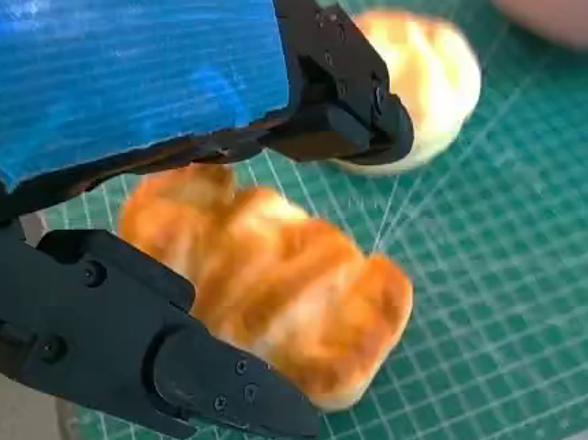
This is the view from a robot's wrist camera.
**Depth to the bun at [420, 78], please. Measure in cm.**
22.9 cm

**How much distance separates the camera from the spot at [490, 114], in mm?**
269 mm

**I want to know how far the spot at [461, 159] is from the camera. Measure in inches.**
10.0 in

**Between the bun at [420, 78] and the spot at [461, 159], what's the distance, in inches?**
1.8 in

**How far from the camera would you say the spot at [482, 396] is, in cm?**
19.0 cm

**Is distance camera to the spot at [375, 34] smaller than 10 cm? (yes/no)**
no

